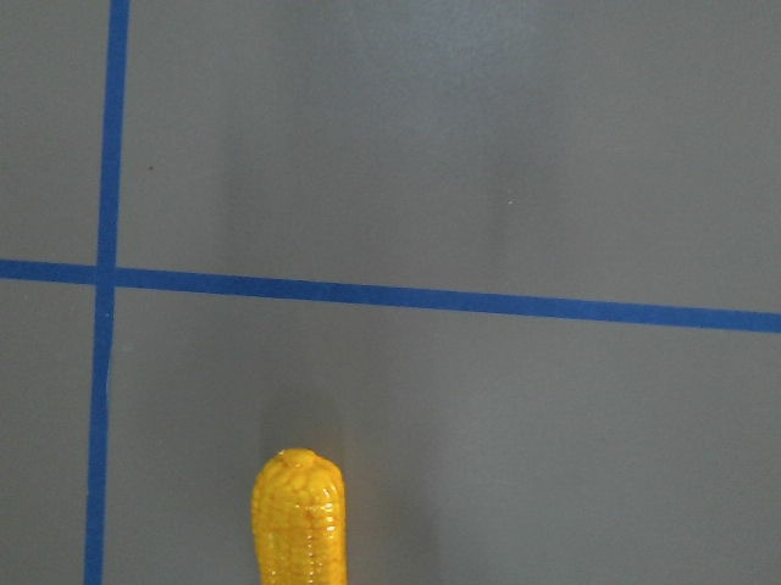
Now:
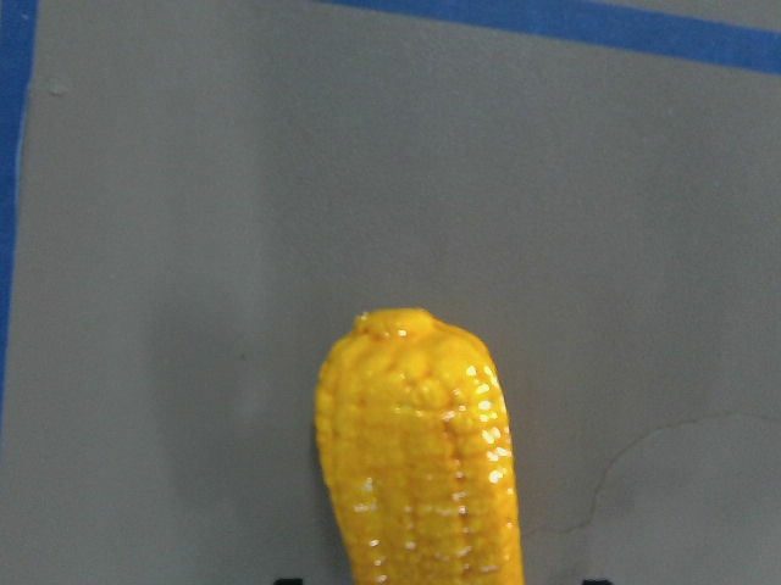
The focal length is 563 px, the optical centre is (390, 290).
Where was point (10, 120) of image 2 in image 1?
[101, 366]
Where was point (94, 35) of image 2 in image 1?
[146, 318]
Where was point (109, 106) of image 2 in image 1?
[156, 354]
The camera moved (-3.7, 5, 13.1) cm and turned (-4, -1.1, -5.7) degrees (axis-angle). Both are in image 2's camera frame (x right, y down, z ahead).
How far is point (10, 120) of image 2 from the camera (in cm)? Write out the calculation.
Same point in image 1: (101, 366)
Lens distortion: small
Corrected for the turn = (101, 366) rotated by (4, 1.1, 5.7) degrees = (112, 298)
Disparity in y = 298 - 120 = 178 px
Pixels from centre = 298 - 290 = 8 px
Depth = (focal length · move down - pixels from centre · move ahead) / disparity = (563 · 5 - 8 · 13.1) / 178 = (2815 - 104.8) / 178 = 2710.2 / 178 = 15.2 cm
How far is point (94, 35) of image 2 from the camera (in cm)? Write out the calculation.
Same point in image 1: (146, 318)
Lens distortion: small
Corrected for the turn = (146, 318) rotated by (4, 1.1, 5.7) degrees = (159, 255)
Disparity in y = 255 - 35 = 220 px
Pixels from centre = 255 - 290 = -35 px
Depth = (focal length · move down - pixels from centre · move ahead) / disparity = (563 · 5 - (-35) · 13.1) / 220 = (2815 - (-458.5)) / 220 = 3273.5 / 220 = 14.9 cm
